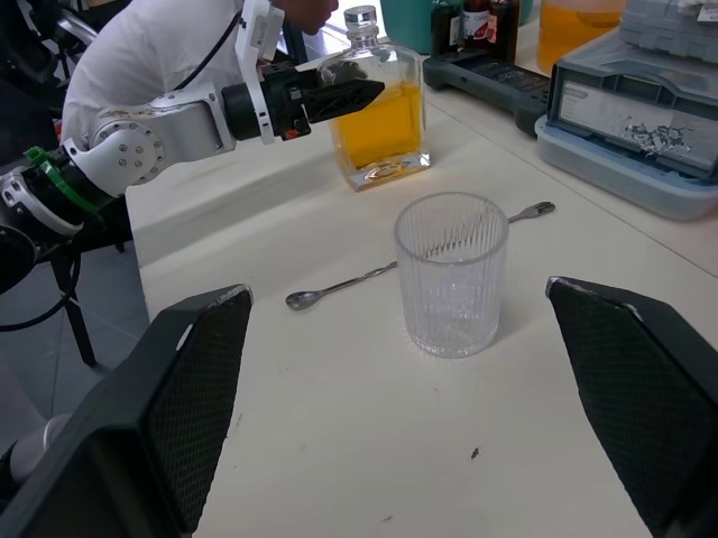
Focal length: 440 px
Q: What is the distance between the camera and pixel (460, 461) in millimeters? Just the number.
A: 256
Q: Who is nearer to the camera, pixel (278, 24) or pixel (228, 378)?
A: pixel (228, 378)
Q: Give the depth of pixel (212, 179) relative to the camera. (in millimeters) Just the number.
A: 516
